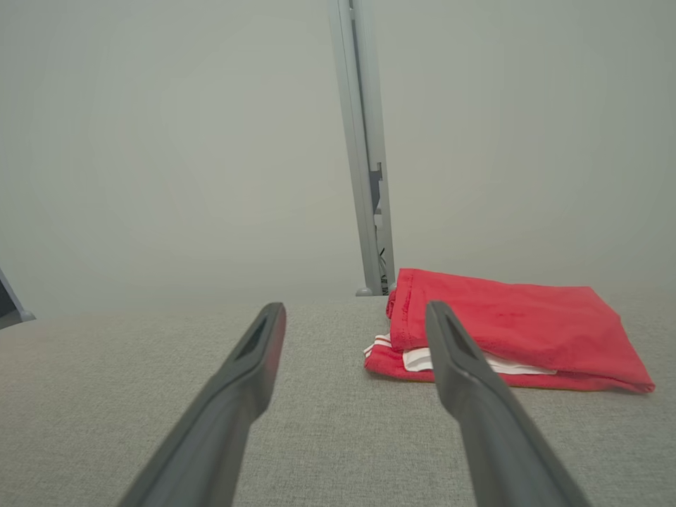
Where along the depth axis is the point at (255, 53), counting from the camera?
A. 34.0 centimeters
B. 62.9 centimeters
B
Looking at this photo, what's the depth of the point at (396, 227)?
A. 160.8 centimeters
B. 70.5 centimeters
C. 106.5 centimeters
B
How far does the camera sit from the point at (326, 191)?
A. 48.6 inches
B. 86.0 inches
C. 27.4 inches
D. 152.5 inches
C
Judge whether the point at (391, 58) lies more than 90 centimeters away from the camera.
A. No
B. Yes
A
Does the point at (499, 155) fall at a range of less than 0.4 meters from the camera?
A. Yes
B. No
B
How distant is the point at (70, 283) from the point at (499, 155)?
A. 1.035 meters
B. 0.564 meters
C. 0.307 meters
A
